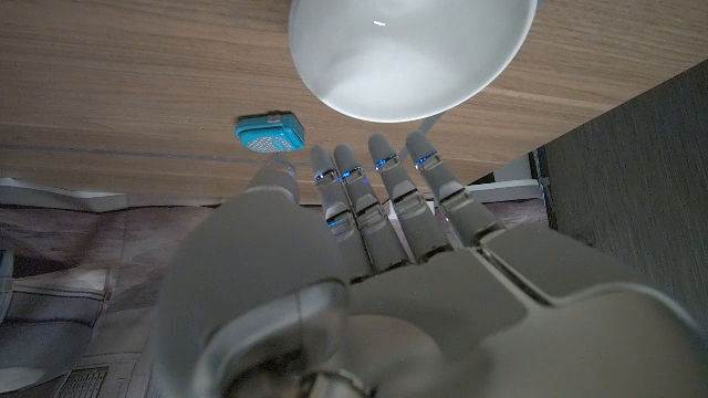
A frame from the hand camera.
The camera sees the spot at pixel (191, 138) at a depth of 38 centimeters.
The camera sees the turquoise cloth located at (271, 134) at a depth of 31 centimeters.
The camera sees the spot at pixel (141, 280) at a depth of 61 centimeters.
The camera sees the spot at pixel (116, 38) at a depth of 21 centimeters.
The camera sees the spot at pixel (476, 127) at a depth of 35 centimeters.
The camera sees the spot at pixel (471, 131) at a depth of 36 centimeters.
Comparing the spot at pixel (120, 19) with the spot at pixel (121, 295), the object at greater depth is the spot at pixel (121, 295).
